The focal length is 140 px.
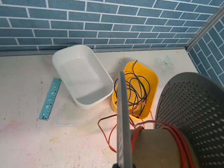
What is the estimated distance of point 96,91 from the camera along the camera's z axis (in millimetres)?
584

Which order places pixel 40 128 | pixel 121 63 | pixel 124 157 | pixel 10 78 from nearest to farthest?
pixel 124 157 < pixel 40 128 < pixel 10 78 < pixel 121 63

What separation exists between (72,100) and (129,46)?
42.5 centimetres

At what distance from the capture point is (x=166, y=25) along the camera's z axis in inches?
28.07

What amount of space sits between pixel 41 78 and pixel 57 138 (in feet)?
0.737

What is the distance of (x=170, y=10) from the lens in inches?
24.80

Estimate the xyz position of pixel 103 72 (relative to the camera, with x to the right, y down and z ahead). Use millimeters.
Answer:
(-34, -43, 582)

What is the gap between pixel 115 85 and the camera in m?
0.535

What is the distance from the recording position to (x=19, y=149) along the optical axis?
438mm

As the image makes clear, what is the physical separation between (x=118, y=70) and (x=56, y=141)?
375 mm

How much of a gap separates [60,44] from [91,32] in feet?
0.482

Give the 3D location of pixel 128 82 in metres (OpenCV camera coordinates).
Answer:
(0.075, -0.005, 0.602)

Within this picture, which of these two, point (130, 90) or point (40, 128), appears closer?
point (40, 128)

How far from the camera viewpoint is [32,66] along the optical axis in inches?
22.55

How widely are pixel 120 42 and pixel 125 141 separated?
0.695 m

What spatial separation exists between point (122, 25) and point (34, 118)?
1.625 feet

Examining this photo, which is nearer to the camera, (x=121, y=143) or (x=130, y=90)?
(x=121, y=143)

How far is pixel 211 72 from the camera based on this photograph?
804mm

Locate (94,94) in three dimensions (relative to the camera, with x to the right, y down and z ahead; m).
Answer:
(-0.071, 0.044, 0.572)

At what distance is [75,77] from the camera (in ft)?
1.944

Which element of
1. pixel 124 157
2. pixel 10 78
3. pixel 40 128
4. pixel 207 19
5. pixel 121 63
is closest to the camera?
pixel 124 157

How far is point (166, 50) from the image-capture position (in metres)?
0.823
